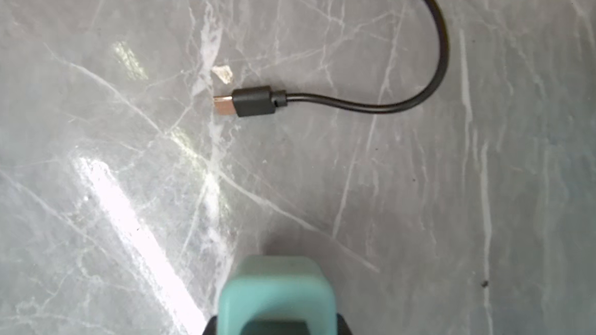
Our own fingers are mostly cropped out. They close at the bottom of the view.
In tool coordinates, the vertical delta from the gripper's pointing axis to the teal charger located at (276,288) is 2.5 cm up.
